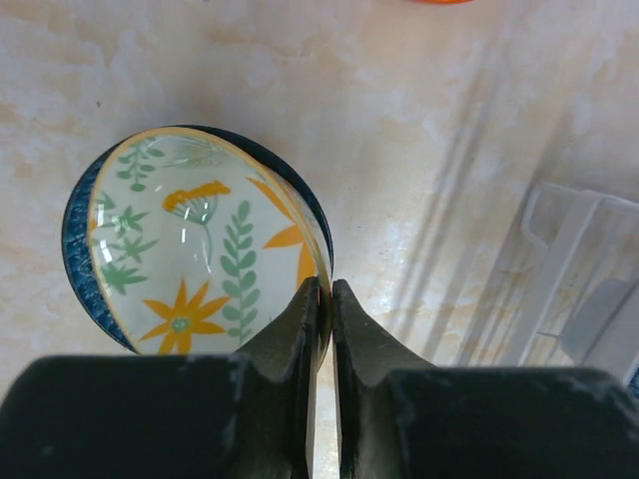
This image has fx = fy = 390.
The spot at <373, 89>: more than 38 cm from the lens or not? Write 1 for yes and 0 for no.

0

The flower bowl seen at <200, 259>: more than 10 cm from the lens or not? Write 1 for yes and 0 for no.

1

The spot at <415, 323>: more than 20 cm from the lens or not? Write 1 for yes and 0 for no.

1

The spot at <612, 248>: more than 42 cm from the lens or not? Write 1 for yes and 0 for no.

0

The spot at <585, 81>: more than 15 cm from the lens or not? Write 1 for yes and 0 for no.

1

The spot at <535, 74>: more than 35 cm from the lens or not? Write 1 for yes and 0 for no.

0

